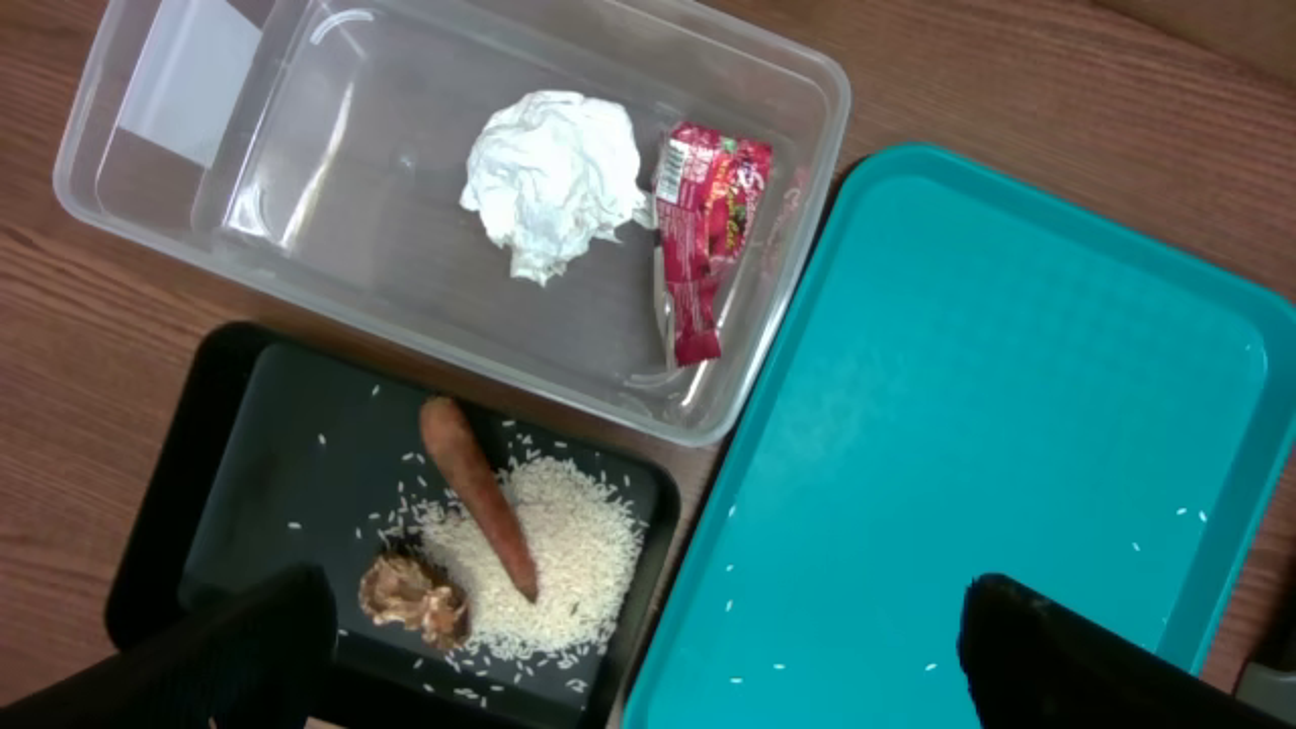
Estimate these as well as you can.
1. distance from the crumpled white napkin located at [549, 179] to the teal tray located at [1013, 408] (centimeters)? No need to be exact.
The distance is about 30 centimeters.
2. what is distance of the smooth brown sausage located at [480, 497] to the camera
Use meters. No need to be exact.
Somewhere near 0.36 meters.
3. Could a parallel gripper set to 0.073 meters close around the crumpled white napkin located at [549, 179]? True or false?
False.
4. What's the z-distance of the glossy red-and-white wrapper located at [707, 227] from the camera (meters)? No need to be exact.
Close to 0.37 meters.
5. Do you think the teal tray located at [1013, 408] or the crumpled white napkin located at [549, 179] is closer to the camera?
Pretty sure it's the crumpled white napkin.
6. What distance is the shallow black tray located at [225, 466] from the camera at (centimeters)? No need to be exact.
Roughly 38 centimeters from the viewpoint.
